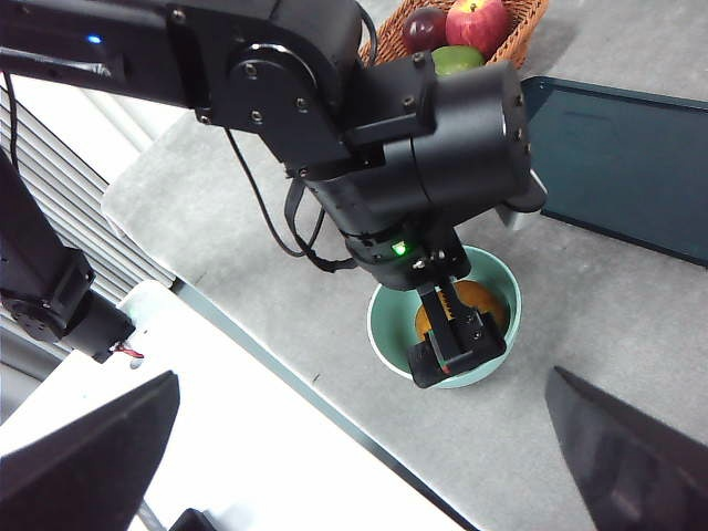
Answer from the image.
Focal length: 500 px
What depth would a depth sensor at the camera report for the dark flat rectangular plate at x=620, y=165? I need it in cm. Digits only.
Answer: 45.5
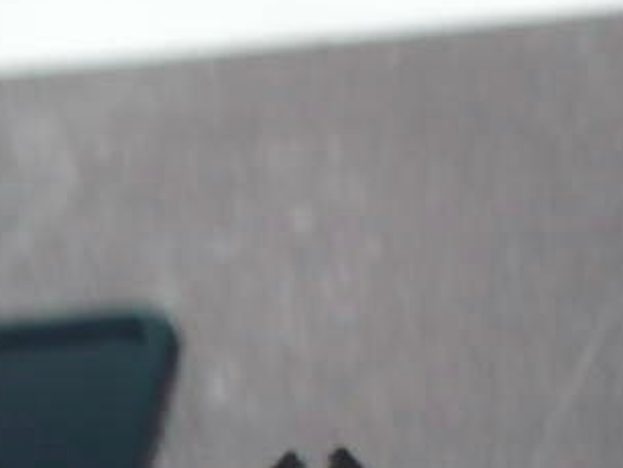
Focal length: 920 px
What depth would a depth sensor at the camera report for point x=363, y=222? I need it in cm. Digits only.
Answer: 48.0
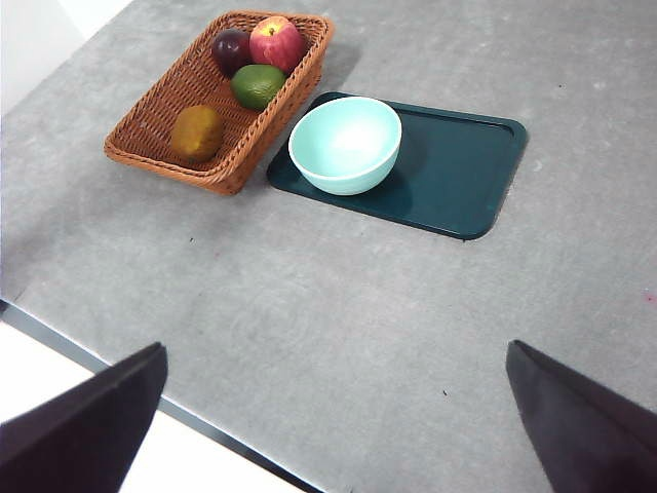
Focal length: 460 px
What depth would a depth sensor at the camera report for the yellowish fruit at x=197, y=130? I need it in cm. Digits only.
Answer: 54.2
